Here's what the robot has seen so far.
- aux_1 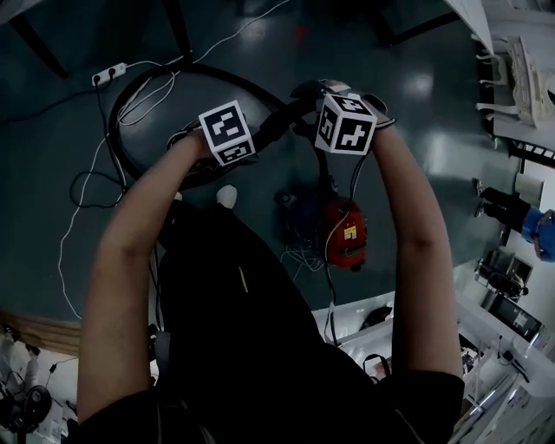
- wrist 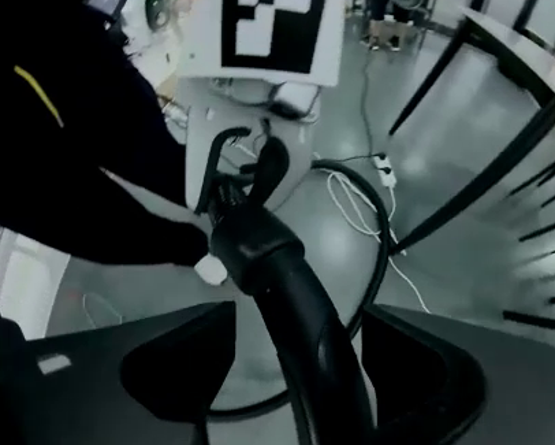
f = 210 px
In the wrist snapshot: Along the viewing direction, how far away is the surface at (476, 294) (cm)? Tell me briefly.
Roughly 65.4 centimeters.
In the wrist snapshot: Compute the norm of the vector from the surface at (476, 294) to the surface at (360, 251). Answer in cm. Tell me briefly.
Just about 58.1 centimeters.
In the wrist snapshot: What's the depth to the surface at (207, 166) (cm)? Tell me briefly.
It's 15.9 centimeters away.
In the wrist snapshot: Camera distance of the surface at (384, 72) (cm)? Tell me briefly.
Estimated at 133.5 centimeters.
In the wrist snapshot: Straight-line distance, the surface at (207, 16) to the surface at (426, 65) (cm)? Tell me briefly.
Straight line: 245.9 centimeters.
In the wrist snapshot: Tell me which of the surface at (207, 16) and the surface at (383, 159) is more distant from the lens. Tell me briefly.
The surface at (383, 159) is further away.
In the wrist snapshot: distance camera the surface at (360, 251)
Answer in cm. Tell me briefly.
80.2 centimeters.
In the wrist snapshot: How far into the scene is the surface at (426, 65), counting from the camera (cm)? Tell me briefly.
Its depth is about 139.5 centimeters.
